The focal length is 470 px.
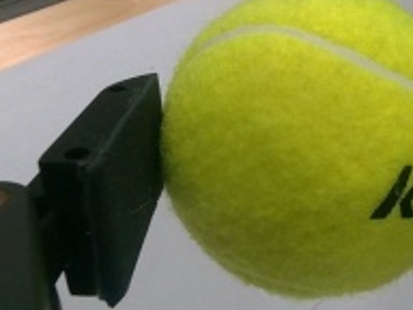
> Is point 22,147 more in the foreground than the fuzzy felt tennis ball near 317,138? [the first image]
no
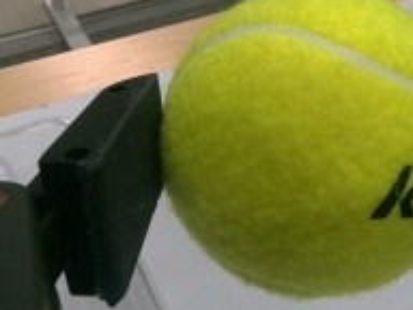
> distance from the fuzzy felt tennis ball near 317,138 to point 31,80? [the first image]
about 14 inches
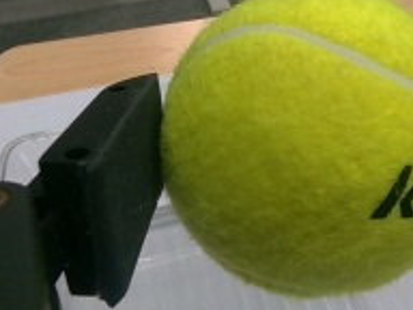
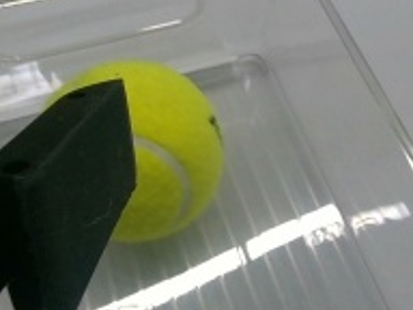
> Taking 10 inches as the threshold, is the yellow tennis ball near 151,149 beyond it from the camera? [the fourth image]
no
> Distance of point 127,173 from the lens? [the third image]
about 3 inches
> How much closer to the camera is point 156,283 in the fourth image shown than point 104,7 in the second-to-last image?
60 inches
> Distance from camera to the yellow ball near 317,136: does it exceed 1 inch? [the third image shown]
yes
